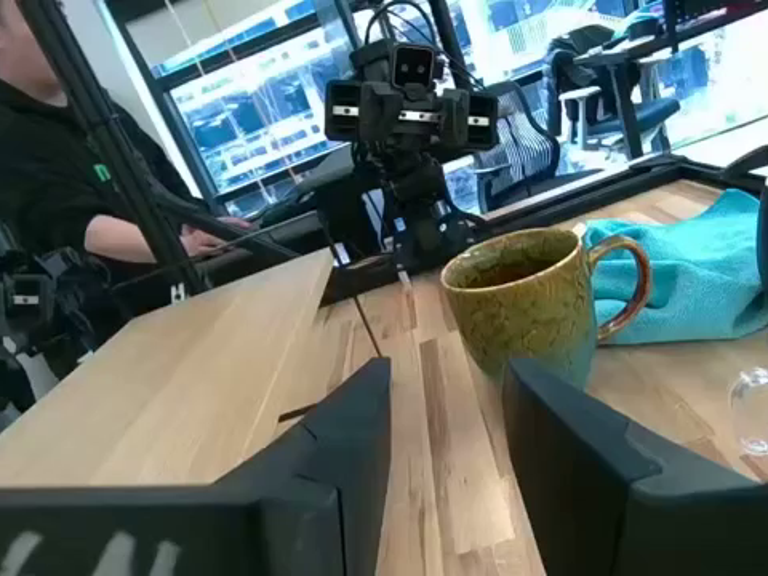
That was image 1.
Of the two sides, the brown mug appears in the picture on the right.
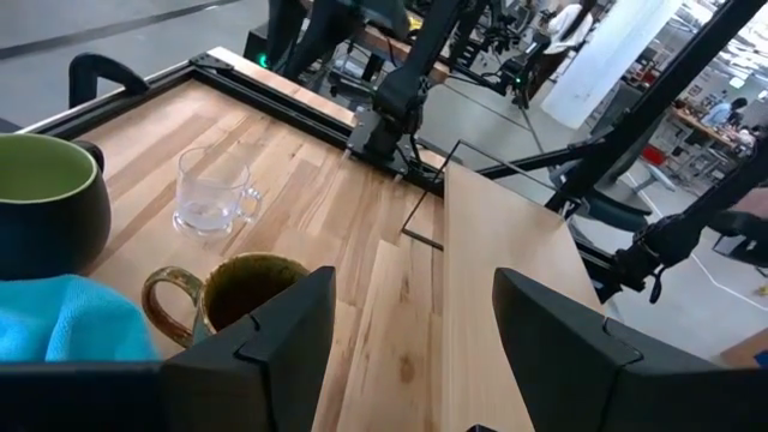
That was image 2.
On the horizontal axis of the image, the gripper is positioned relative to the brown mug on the right.
